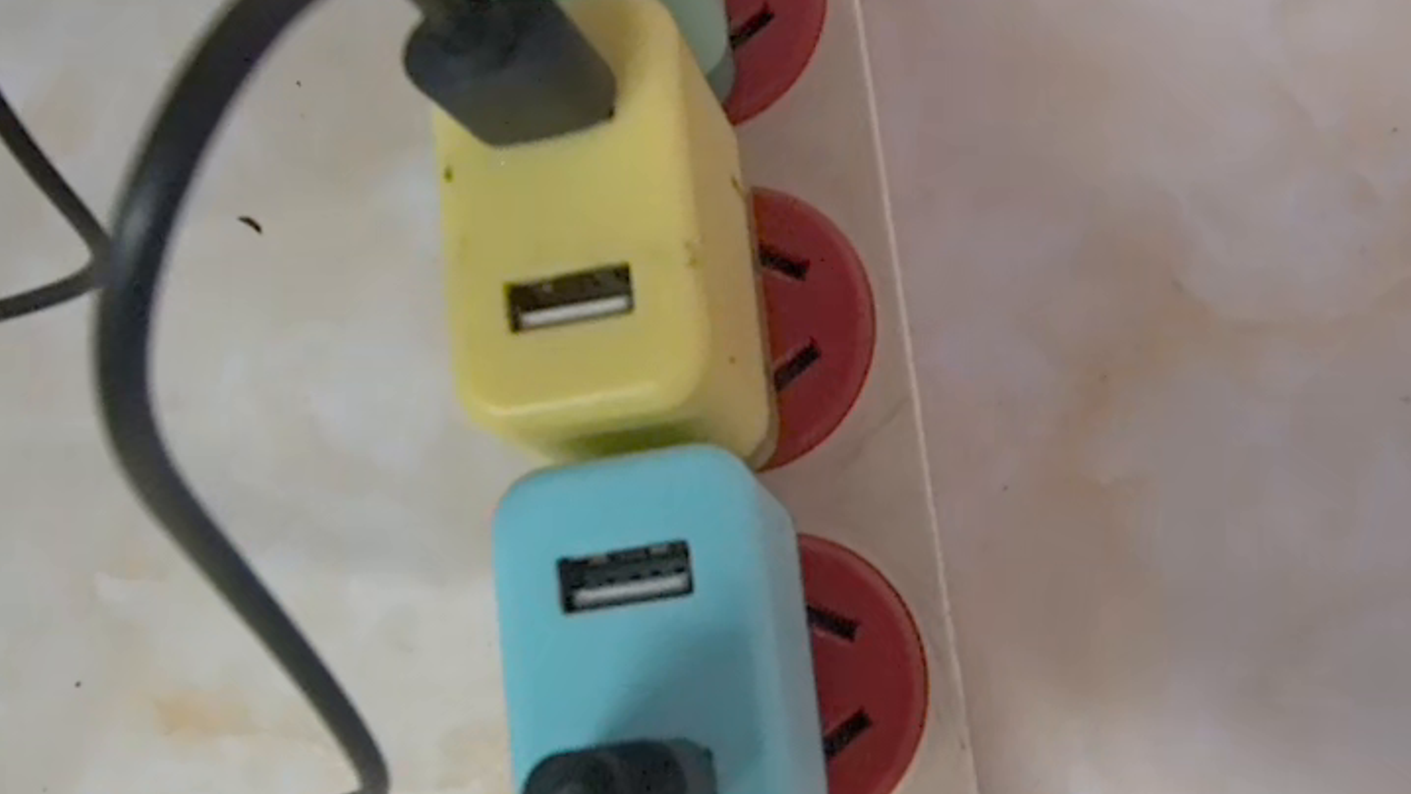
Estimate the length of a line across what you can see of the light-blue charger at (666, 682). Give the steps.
Actual size ~ 2.8 cm
Edge pixels: (505, 703), (808, 665)
Size in the image = sqrt((808 - 505)**2 + (703 - 665)**2) = 305 px
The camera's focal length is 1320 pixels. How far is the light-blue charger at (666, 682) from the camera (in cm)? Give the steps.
Distance from the camera = focal length * actual size / size in the image = 1320 * 2.8 / 305 = 12.1 cm
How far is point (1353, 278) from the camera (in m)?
0.20
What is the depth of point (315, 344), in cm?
21.5
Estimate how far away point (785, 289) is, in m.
0.18
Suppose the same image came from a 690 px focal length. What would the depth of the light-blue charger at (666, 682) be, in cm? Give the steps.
Distance from the camera = focal length * actual size / size in the image = 690 * 2.8 / 305 = 6.3 cm
